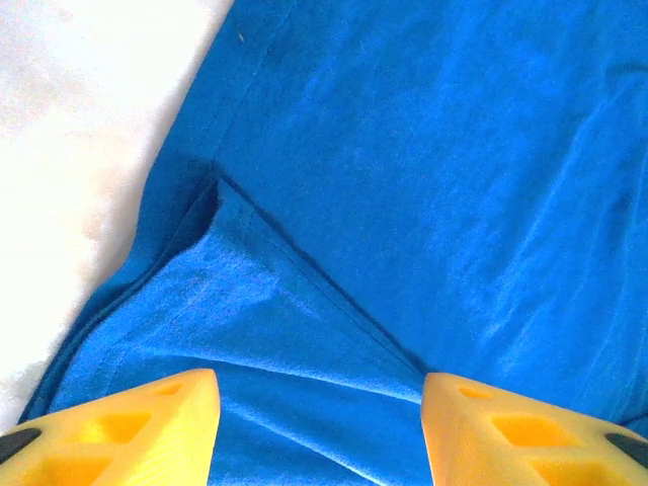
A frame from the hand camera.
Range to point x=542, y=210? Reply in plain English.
The distance between the lens and point x=542, y=210 is 24.0cm.
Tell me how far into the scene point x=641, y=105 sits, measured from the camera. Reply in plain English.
Along the camera's viewing axis, point x=641, y=105 is 25.4cm out.
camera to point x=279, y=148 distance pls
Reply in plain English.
Point x=279, y=148 sits 15.6cm from the camera.
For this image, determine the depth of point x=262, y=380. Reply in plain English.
The range from the camera to point x=262, y=380 is 18.4cm.
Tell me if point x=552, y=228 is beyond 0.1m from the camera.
yes
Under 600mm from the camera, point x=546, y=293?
yes
